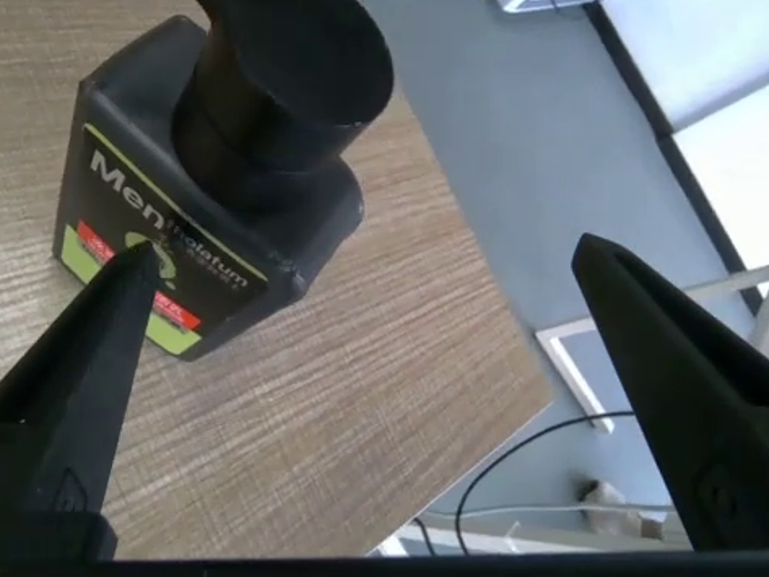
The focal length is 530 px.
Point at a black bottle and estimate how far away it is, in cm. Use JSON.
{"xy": [223, 112], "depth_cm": 9.0}
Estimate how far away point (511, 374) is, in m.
0.283
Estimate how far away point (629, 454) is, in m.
1.852
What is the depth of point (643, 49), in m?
2.571
